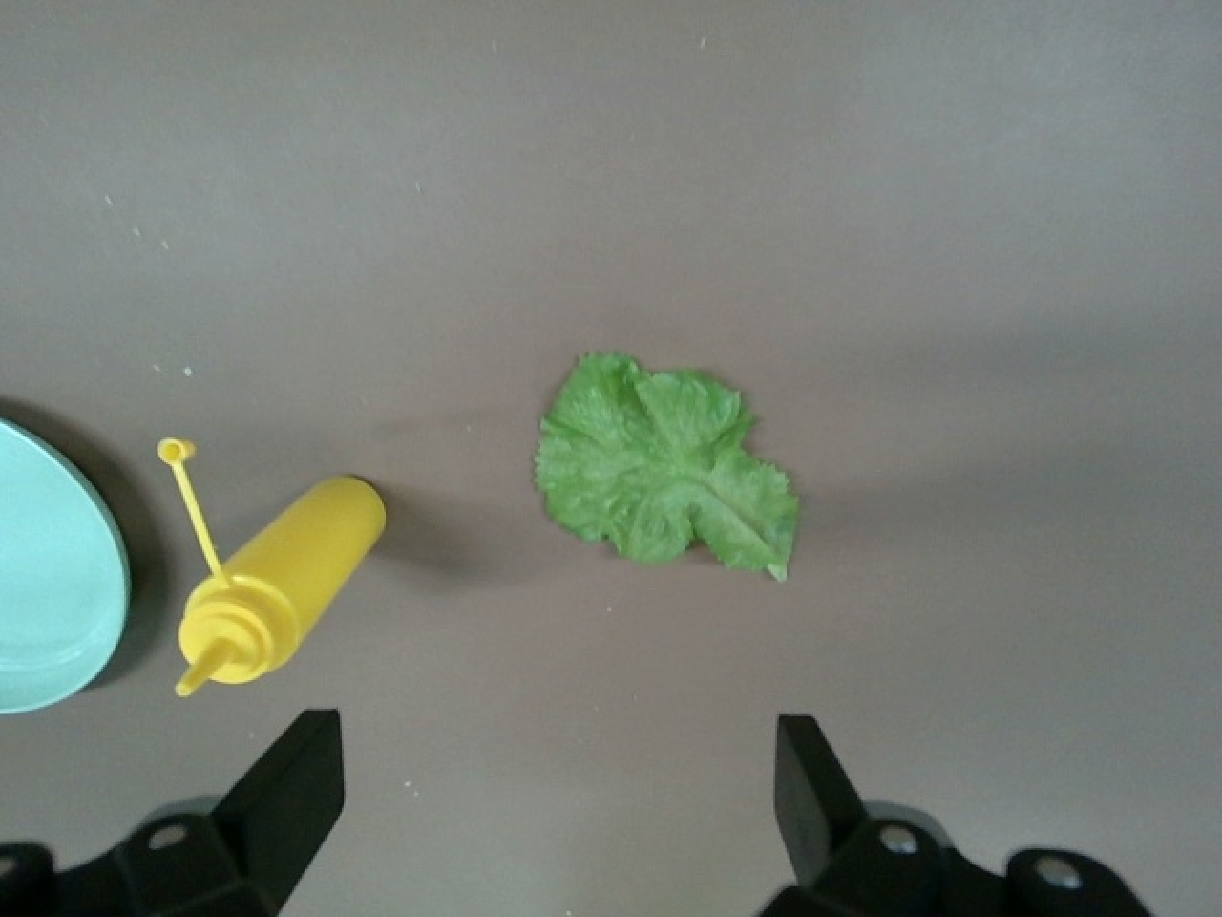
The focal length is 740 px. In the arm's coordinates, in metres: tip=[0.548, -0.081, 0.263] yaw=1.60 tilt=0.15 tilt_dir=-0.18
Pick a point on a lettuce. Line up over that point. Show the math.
Lettuce: pixel (642, 467)
Spot straight below the gripper: (605, 448)
Gap right in the picture ≈ 0.021 m
Gap up in the picture ≈ -0.010 m
Picture right, in the arm's axes = (cos(yaw), sin(yaw)) = (cos(1.60), sin(1.60)) = (-0.029, 1.000)
Picture up, in the arm's axes = (-sin(yaw), cos(yaw)) = (-1.000, -0.029)
Move = gap right × picture right + gap up × picture up = 0.021 × (-0.029, 1.000) + (-0.010) × (-1.000, -0.029) = (0.009, 0.021) m
Target = tip + move = (0.548, -0.081) + (0.009, 0.021) = (0.557, -0.060) m
Length of the move = √(0.009² + 0.021²) = 0.023 m
Lined up to begin with (within 0.02 m)? 0.023 ≥ 0.02, so no
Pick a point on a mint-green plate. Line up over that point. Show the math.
Mint-green plate: pixel (65, 587)
Spot straight below the gripper: (605, 448)
Gap right in the picture ≈ -0.335 m
Gap up in the picture ≈ -0.087 m
Picture right, in the arm's axes = (cos(yaw), sin(yaw)) = (cos(1.60), sin(1.60)) = (-0.029, 1.000)
Picture up, in the arm's axes = (-sin(yaw), cos(yaw)) = (-1.000, -0.029)
Move = gap right × picture right + gap up × picture up = -0.335 × (-0.029, 1.000) + (-0.087) × (-1.000, -0.029) = (0.097, -0.332) m
Target = tip + move = (0.548, -0.081) + (0.097, -0.332) = (0.645, -0.413) m
Length of the move = √(0.097² + (-0.332)²) = 0.346 m
Lined up to begin with (within 0.02 m)? 0.346 ≥ 0.02, so no
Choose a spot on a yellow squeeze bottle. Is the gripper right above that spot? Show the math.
Yellow squeeze bottle: pixel (252, 612)
Spot straight below the gripper: (605, 448)
Gap right in the picture ≈ -0.136 m
Gap up in the picture ≈ -0.031 m
Picture right, in the arm's axes = (cos(yaw), sin(yaw)) = (cos(1.60), sin(1.60)) = (-0.029, 1.000)
Picture up, in the arm's axes = (-sin(yaw), cos(yaw)) = (-1.000, -0.029)
Move = gap right × picture right + gap up × picture up = -0.136 × (-0.029, 1.000) + (-0.031) × (-1.000, -0.029) = (0.035, -0.135) m
Target = tip + move = (0.548, -0.081) + (0.035, -0.135) = (0.583, -0.216) m
Length of the move = √(0.035² + (-0.135)²) = 0.139 m
Lined up (within 0.02 m)? 0.139 ≥ 0.02, so no
